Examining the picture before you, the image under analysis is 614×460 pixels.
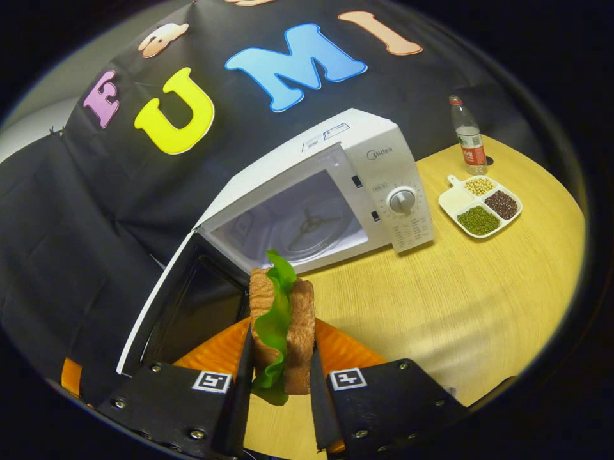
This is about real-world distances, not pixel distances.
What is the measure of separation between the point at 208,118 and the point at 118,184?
542mm

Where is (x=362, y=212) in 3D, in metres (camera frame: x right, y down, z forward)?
(0.091, -0.032, 0.324)

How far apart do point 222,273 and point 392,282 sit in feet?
1.012

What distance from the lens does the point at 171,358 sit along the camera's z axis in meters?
0.172

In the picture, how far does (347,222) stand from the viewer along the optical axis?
40.3cm

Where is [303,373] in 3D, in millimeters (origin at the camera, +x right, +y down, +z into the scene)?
(2, 97, 95)

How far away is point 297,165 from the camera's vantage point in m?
0.270

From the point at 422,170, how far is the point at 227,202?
50.3 centimetres

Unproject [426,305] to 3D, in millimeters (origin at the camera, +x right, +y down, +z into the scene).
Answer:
(179, 121, 245)

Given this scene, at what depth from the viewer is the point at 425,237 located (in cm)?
31.2

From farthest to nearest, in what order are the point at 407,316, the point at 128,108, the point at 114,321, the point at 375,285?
the point at 114,321
the point at 128,108
the point at 375,285
the point at 407,316

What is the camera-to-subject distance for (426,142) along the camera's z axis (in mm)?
501

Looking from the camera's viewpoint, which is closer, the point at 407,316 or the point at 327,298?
the point at 407,316

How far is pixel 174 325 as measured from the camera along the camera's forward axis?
0.692ft

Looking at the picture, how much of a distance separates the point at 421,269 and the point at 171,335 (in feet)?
1.282

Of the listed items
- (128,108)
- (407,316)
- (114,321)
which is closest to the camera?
(407,316)

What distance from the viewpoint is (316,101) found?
464 millimetres

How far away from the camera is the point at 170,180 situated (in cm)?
59.6

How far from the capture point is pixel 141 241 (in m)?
0.752

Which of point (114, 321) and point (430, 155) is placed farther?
point (114, 321)

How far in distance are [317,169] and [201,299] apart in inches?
11.48

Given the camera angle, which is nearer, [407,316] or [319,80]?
[407,316]

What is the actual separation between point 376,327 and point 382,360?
0.694 ft
